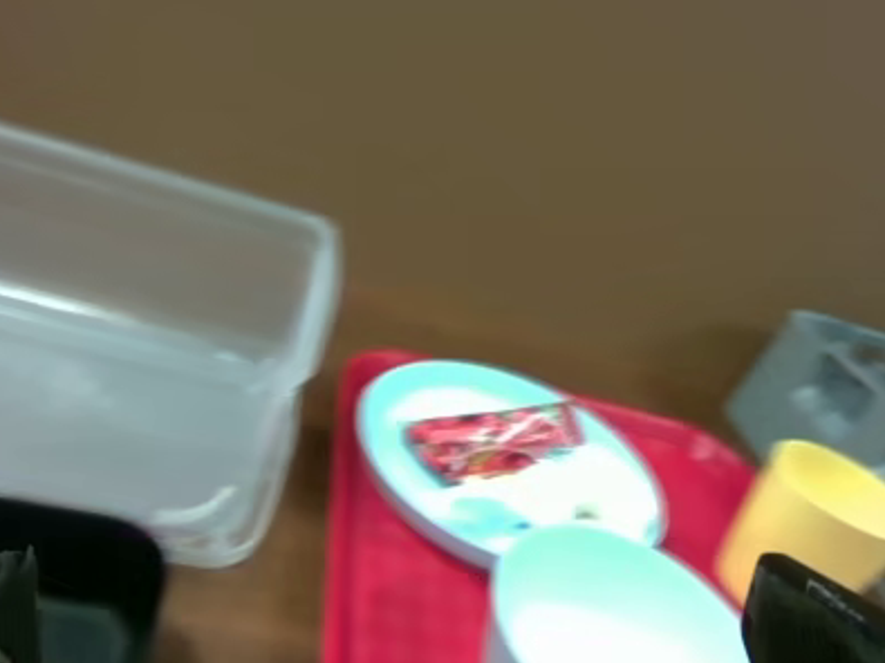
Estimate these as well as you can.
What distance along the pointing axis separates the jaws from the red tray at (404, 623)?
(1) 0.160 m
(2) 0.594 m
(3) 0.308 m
1
